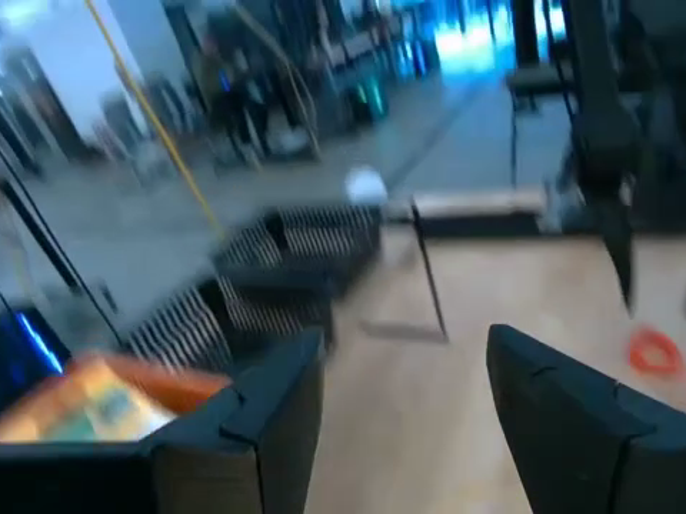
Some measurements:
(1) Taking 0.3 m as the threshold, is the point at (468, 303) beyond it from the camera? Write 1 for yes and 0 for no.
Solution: 1
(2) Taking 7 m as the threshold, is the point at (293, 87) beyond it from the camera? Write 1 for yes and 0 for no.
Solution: 0
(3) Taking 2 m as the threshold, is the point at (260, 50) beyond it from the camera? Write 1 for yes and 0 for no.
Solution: 1
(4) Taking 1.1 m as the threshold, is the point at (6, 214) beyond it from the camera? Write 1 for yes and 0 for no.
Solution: 1
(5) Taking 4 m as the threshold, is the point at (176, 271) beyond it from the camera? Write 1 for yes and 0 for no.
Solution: 0
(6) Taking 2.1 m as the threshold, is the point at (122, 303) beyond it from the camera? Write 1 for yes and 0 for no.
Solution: 1
